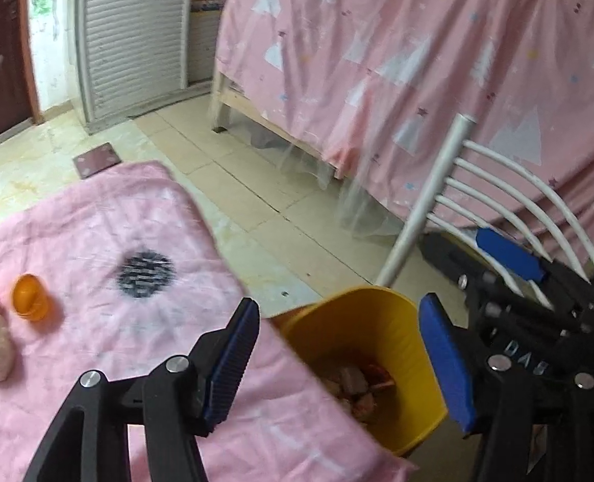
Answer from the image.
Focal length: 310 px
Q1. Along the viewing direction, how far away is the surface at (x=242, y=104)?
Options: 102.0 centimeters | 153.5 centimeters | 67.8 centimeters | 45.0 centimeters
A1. 153.5 centimeters

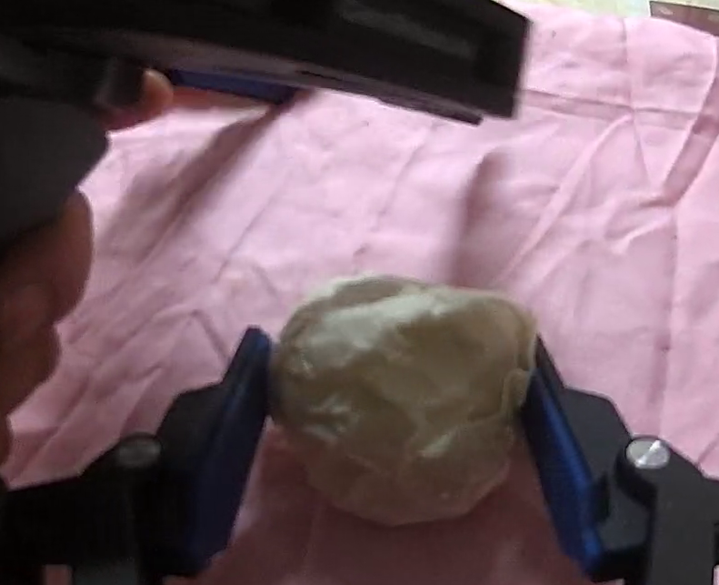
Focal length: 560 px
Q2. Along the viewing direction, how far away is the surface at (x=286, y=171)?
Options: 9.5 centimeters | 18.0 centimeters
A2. 18.0 centimeters

